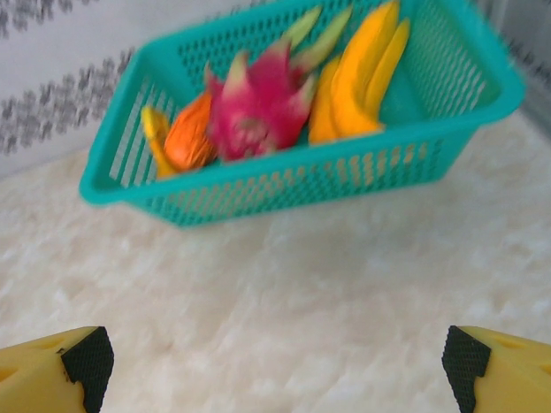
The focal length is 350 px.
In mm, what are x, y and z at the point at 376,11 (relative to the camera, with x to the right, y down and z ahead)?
(105, -203, 363)

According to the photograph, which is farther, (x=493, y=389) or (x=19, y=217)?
(x=19, y=217)

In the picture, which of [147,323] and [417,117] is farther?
[417,117]

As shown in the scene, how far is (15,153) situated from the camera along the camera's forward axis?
0.525 metres

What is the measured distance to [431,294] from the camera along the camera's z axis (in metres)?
0.267

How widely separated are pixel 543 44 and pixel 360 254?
33.7 centimetres

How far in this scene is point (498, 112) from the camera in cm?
21.9

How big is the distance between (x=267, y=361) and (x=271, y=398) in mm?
27

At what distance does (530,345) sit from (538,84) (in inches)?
17.19

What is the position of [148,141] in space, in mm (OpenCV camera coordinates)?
(-138, -70, 378)

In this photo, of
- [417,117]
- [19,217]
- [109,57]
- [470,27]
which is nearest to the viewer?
[470,27]

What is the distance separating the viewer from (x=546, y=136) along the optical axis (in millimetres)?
325

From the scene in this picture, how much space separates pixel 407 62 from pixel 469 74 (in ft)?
0.441

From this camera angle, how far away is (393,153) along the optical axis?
26.6cm

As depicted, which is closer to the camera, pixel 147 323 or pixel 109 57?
pixel 147 323

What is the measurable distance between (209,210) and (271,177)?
0.085m

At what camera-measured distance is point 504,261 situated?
0.872ft

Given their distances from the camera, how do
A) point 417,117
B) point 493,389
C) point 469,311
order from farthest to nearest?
point 417,117, point 469,311, point 493,389

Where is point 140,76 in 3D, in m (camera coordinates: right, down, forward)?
(-0.160, -0.153, 0.411)

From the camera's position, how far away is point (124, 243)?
0.394 m

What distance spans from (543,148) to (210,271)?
330 millimetres

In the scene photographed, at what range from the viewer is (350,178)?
0.298m

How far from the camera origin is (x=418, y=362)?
0.797 feet
